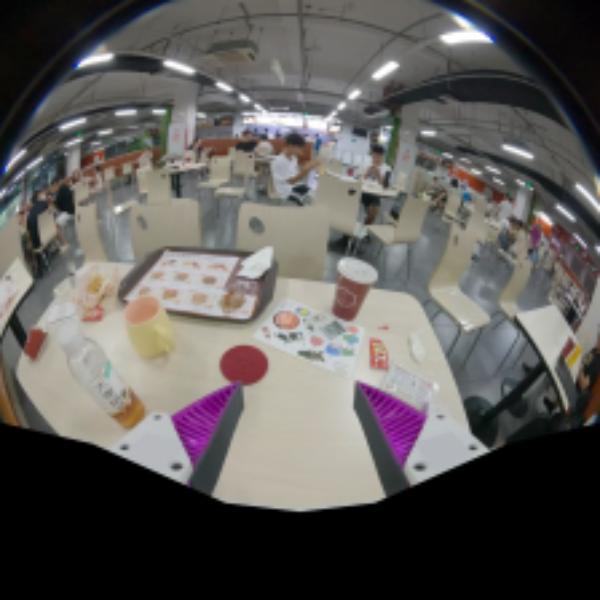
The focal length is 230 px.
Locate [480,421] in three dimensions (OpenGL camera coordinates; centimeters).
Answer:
(108.2, -73.6, -91.2)

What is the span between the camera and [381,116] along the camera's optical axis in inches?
214.39

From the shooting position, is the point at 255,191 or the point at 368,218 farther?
the point at 255,191

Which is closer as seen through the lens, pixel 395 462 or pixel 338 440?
pixel 395 462

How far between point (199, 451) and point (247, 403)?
0.301 meters

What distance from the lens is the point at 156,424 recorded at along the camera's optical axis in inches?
3.18

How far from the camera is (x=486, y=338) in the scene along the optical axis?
5.553 ft

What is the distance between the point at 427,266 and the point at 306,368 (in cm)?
284.8

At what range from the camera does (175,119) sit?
15.194ft

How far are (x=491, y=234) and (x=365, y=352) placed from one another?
15.349 ft

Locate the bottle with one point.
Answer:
(103, 376)

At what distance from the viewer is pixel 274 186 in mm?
2390

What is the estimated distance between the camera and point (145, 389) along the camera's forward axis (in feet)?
1.075

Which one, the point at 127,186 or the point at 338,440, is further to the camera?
the point at 127,186

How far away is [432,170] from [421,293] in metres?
6.002

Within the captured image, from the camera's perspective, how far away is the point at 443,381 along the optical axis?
1.368 feet

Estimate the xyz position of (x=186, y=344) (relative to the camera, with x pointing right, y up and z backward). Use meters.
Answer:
(-0.230, -0.091, -0.427)

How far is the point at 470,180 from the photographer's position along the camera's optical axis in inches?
211.26
